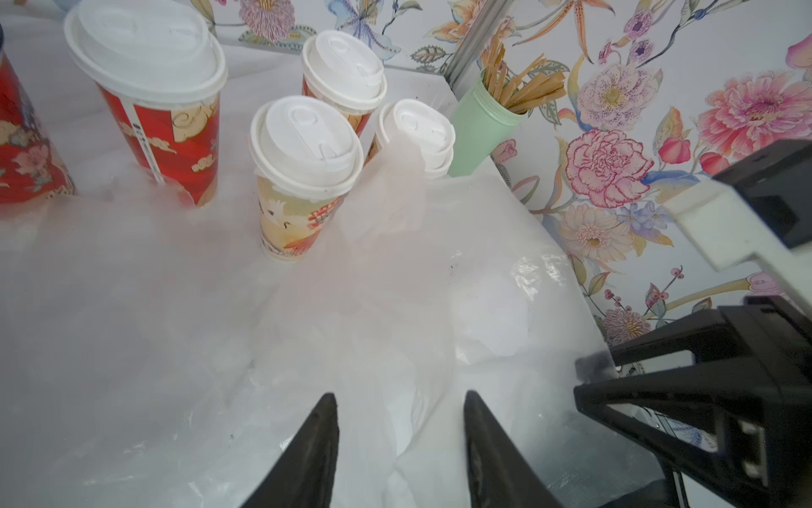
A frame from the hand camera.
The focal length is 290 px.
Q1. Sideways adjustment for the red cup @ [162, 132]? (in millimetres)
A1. left 189

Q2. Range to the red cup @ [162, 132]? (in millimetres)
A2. 223

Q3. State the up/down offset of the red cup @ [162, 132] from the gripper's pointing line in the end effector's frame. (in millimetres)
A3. up 63

